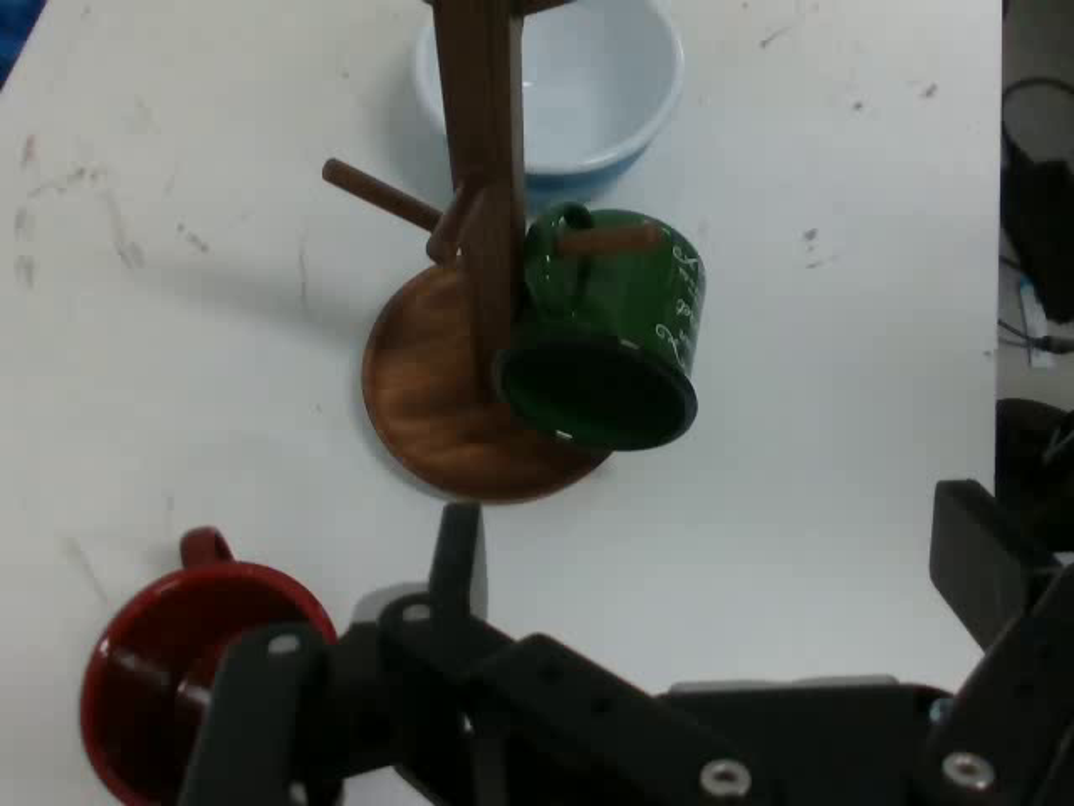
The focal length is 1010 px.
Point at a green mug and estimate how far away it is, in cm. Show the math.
Pixel: (594, 368)
Endpoints: (587, 448), (621, 212)
Size in pixels = √((621 - 587)² + (448 - 212)²) = 238 px
True size ≈ 11.1 cm
Distance from the camera = focal length × true size / size in pixels = 1010 × 11.1 / 238 = 47.1 cm
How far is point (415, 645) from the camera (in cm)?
12.9
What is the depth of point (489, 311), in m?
0.452
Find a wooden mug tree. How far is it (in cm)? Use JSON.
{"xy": [442, 331], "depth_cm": 54.0}
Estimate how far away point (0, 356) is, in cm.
53.4
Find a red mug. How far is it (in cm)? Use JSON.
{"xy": [155, 659], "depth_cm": 44.0}
